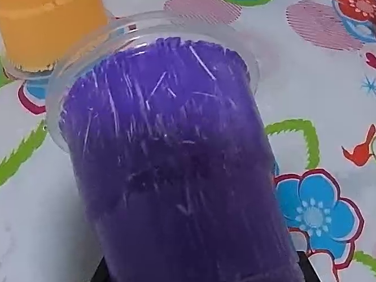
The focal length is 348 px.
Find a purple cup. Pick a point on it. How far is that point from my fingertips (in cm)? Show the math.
Where the fingertips would meet: at (201, 255), depth: about 13.1 cm
Purple cup: at (176, 178), depth: about 8.0 cm
Ahead = object depth - fingertip depth = 8.0 - 13.1 = -5.1 cm
Right of the fingertips: about -0.6 cm
Down from the fingertips: about -3.2 cm
Total distance = sqrt(ahead^2 + right^2 + down^2) = sqrt((-5.1)^2 + (-0.6)^2 + (-3.2)^2) = 6.1 cm
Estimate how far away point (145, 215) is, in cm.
8.0
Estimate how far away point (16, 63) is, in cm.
17.5
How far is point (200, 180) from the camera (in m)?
0.080
